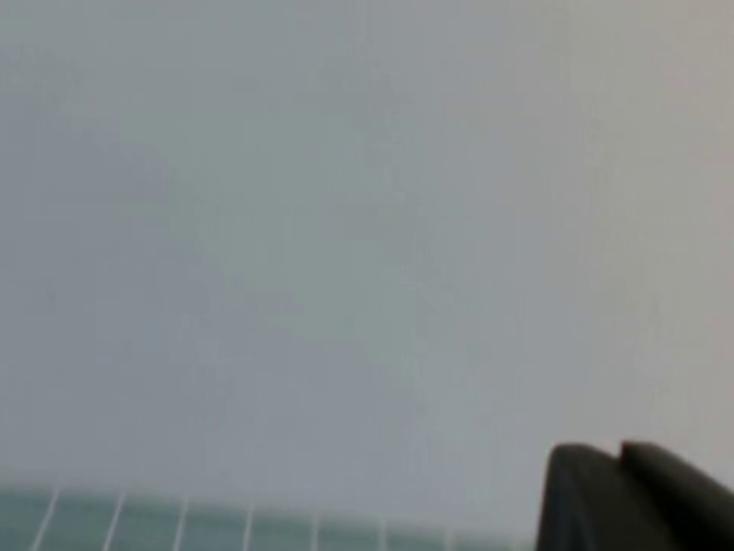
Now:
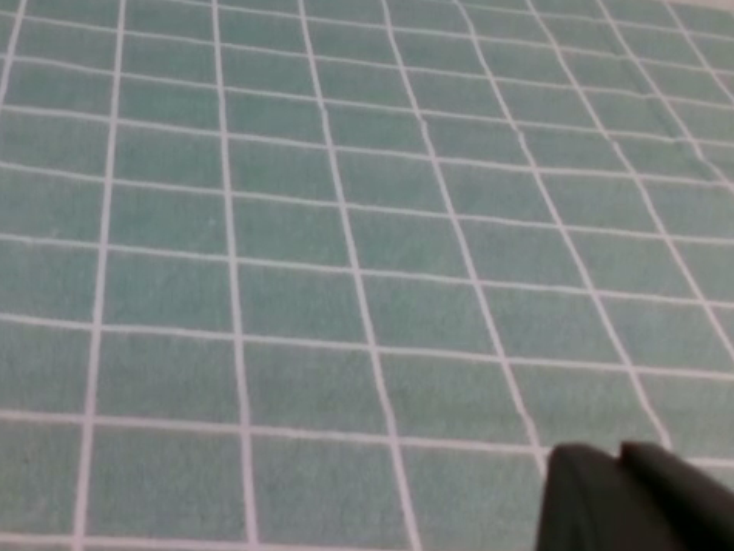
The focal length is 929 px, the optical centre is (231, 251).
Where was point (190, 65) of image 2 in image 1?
out of view
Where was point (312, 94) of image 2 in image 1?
out of view
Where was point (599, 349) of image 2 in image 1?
out of view
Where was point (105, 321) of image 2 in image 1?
out of view
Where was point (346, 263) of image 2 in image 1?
out of view
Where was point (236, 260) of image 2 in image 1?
out of view
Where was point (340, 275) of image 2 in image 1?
out of view
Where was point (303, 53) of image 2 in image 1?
out of view
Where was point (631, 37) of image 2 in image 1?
out of view
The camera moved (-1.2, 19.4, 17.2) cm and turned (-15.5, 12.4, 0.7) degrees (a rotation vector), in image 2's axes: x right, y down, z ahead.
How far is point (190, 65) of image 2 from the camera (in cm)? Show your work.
In image 1: out of view, so can't triangulate
Depth by eye ≈ 43.2 cm
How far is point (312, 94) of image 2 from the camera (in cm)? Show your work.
In image 1: out of view, so can't triangulate
Depth by eye ≈ 43.1 cm
